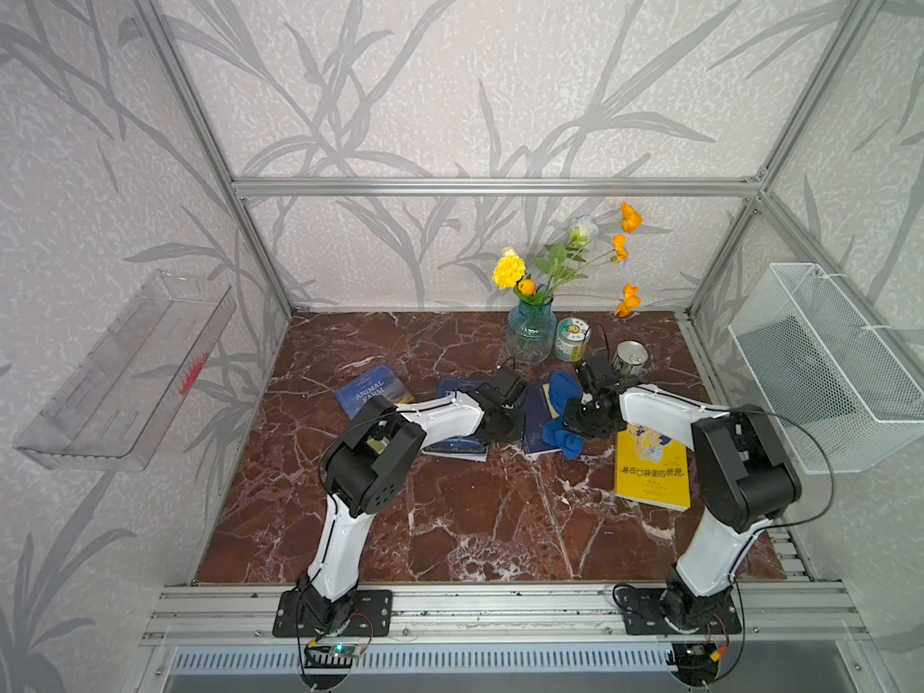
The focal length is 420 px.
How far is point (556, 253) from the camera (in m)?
0.96
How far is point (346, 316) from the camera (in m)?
1.24
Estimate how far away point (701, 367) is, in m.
1.13
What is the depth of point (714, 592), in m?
0.64
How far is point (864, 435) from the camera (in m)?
0.61
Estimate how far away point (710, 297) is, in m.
1.20
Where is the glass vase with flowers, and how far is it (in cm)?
(532, 327), 104.2 cm
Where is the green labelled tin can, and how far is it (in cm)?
(573, 332), 106.8 cm
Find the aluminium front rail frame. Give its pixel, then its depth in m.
(777, 615), 0.773 m
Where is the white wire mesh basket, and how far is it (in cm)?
(862, 413), 60.1 cm
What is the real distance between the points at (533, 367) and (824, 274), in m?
0.62
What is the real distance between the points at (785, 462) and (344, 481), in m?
0.54
